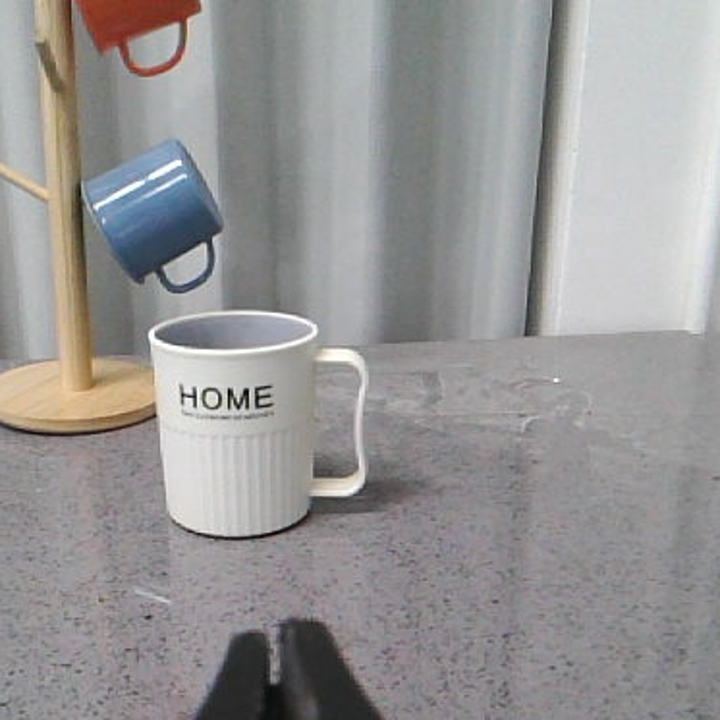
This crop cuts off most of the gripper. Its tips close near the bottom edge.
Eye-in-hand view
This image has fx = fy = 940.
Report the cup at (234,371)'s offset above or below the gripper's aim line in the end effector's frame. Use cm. 4.4 down
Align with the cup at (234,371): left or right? left
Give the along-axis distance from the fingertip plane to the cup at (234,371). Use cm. 29.5
